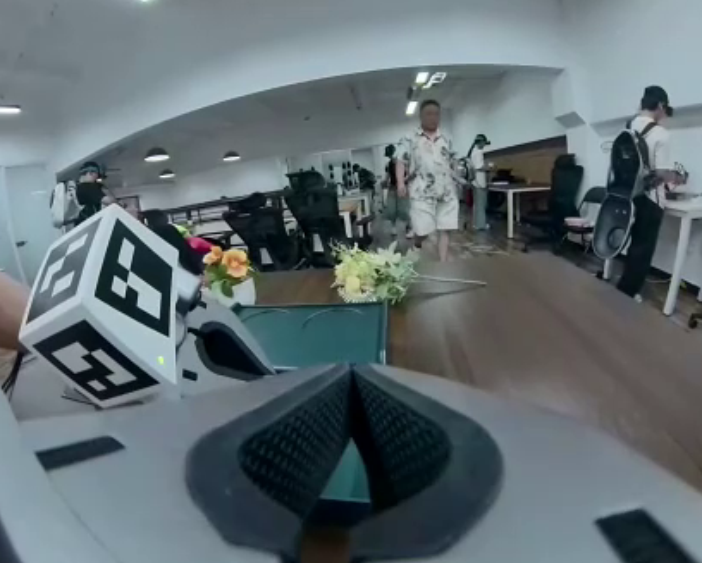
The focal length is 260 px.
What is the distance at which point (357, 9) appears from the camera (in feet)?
5.910

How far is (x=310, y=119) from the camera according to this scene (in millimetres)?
3919

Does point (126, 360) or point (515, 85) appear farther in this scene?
point (515, 85)

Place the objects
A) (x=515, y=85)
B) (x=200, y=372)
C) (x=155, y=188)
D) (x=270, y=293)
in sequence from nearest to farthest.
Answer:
(x=200, y=372), (x=270, y=293), (x=515, y=85), (x=155, y=188)

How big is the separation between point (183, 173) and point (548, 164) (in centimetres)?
627.6

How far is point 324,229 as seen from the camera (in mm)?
2021

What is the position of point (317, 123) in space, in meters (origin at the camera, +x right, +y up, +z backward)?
(-0.604, 2.730, -3.962)

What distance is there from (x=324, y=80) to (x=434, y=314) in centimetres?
282.7

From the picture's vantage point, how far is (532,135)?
286.1 centimetres

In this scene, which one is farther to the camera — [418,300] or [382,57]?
[382,57]

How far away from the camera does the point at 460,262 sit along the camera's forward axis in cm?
67.5

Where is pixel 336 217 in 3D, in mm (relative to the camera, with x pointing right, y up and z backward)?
(-113, 482, -1924)

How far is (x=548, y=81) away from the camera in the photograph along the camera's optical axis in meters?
2.170

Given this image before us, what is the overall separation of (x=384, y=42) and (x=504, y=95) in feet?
8.769

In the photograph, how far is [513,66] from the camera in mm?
1851

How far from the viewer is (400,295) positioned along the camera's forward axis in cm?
50.4

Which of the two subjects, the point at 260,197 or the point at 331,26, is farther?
the point at 331,26

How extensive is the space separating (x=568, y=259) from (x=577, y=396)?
2820 mm

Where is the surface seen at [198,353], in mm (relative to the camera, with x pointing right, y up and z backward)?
(-112, -56, -178)

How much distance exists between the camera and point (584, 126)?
185.8 centimetres

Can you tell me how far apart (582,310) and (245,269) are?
0.644m

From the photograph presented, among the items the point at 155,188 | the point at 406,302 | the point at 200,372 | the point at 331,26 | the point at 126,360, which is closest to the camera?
the point at 126,360

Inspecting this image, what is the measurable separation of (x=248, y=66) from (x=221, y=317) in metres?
3.289
